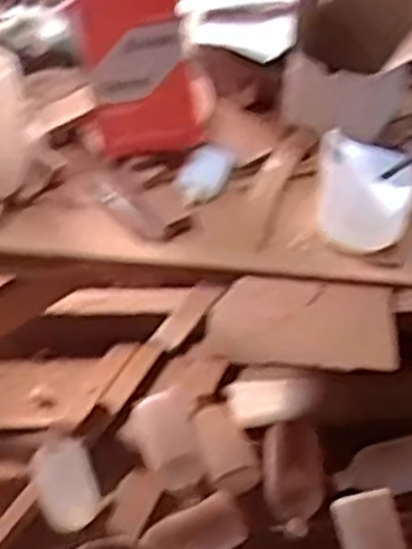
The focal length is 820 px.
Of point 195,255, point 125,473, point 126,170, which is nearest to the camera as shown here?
point 195,255

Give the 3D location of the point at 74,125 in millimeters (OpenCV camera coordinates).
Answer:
(-165, -186, 1039)

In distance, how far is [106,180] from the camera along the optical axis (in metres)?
1.014

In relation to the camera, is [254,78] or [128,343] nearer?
[254,78]

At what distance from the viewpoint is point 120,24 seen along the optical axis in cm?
93.3

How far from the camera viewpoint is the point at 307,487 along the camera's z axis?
1373 millimetres

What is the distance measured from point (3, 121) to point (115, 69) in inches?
5.53

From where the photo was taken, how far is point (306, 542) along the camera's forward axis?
4.459 ft

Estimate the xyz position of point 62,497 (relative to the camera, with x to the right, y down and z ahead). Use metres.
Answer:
(-0.244, 0.380, 1.361)

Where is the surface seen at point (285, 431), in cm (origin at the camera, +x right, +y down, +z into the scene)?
(13.8, 27.2, 142.2)

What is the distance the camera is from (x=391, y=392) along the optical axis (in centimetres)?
155.7

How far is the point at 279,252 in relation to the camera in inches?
35.61

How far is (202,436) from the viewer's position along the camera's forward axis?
58.51 inches

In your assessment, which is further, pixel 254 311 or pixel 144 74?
pixel 254 311

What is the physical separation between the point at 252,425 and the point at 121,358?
29.3 centimetres

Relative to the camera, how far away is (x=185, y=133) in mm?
992

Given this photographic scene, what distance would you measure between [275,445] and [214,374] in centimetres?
21.9

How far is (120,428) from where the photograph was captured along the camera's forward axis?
1.515 m

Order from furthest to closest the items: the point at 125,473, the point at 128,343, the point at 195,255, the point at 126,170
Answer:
the point at 128,343 → the point at 125,473 → the point at 126,170 → the point at 195,255

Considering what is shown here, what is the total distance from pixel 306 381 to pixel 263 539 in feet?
1.123

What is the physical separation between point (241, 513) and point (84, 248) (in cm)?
68.1

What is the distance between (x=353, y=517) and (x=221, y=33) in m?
0.771
